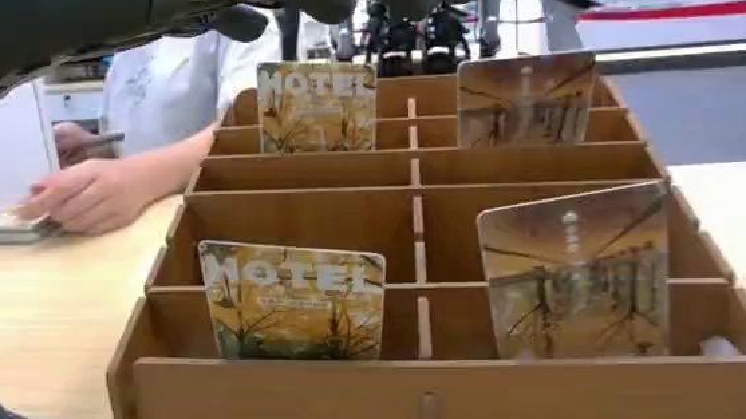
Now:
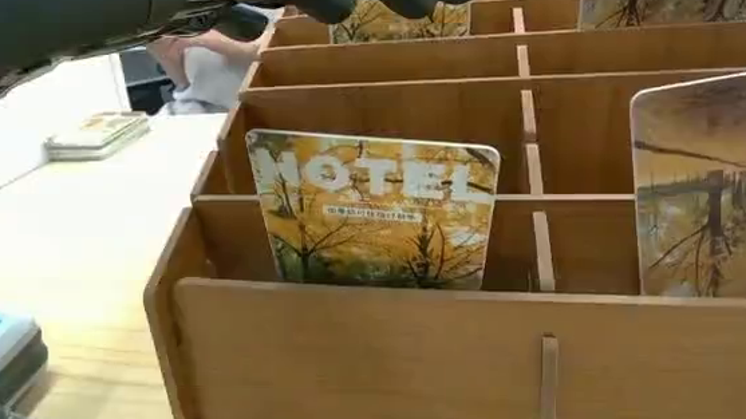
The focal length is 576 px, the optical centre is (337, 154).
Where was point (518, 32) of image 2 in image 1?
[413, 148]
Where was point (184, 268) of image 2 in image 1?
[138, 348]
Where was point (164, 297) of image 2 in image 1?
[123, 375]
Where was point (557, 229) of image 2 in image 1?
[436, 310]
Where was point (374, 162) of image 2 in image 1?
[295, 265]
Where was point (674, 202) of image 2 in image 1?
[514, 289]
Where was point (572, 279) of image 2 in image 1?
[448, 348]
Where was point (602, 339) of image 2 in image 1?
[465, 394]
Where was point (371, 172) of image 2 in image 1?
[293, 271]
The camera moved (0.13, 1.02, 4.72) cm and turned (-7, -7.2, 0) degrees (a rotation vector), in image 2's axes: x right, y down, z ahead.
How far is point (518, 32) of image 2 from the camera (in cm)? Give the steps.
Same point in image 1: (413, 148)
Lens distortion: small
With the camera's turn undone = (413, 148) rotated by (7, 7.2, 0) degrees = (489, 76)
Parallax in y = 76 − 32 = 44 px
Pixels from centre = 76 − 154 = -78 px
Depth = (focal length × move down − pixels from centre × move ahead) ÷ parallax = (576 × 1.02 − (-78) × 4.72) ÷ 44 = (587.52 − (-368.16)) ÷ 44 = 955.68 ÷ 44 = 21.7 cm
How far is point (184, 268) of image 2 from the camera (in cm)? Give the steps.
Same point in image 1: (138, 348)
Lens distortion: small
With the camera's turn undone = (138, 348) rotated by (7, 7.2, 0) degrees = (221, 267)
Parallax in x = 221 − 184 = 37 px
Pixels from centre = 221 − 337 = -116 px
Depth = (focal length × move right − pixels from centre × move ahead) ÷ parallax = (576 × 0.13 − (-116) × 4.72) ÷ 37 = (74.88 − (-547.52)) ÷ 37 = 622.4 ÷ 37 = 16.8 cm
